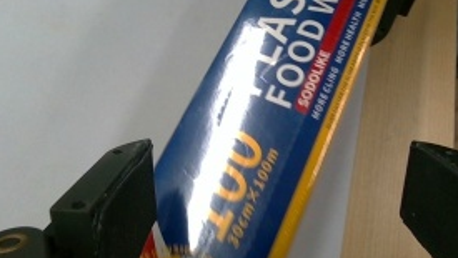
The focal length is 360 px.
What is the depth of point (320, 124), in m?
0.134
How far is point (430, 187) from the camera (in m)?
0.089
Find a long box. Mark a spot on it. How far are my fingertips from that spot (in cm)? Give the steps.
Where the fingertips would meet: at (275, 164), depth ≈ 11.2 cm
Long box: at (237, 170), depth ≈ 11.4 cm
Forward = object depth − fingertip depth = 11.4 − 11.2 = 0.2 cm
Right of the fingertips ≈ -1.2 cm
Down from the fingertips ≈ 0.2 cm
Distance = √(forward² + right² + down²) = √(0.2² + (-1.2)² + 0.2²) = 1.2 cm
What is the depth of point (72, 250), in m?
0.069
